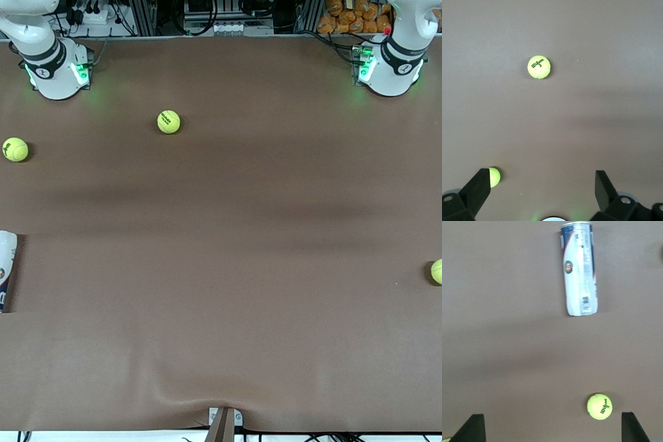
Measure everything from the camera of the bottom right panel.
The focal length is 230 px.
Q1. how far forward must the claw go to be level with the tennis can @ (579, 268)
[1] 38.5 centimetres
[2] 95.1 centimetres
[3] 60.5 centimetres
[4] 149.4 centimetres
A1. 1

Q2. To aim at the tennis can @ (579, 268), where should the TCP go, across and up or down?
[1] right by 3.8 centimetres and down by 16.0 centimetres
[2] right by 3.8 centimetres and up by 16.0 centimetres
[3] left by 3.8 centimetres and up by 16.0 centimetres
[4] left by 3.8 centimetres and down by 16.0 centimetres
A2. 2

